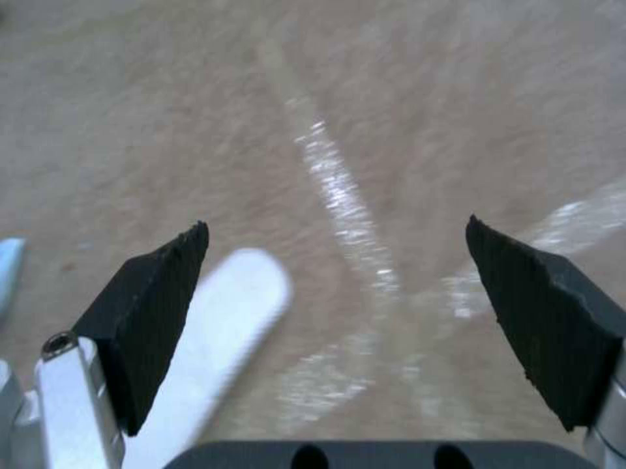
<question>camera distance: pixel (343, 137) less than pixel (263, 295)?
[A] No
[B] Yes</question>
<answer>[A]</answer>
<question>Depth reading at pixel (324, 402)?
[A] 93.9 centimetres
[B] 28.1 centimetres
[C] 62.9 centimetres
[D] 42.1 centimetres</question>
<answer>[B]</answer>
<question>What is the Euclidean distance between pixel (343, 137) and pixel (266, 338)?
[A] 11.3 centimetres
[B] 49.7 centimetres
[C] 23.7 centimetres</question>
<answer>[C]</answer>
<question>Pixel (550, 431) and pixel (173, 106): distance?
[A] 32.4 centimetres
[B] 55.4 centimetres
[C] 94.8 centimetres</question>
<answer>[B]</answer>
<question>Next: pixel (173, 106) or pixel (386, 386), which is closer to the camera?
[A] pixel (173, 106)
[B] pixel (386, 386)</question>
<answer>[B]</answer>
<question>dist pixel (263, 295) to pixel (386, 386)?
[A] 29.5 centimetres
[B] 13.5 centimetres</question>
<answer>[B]</answer>
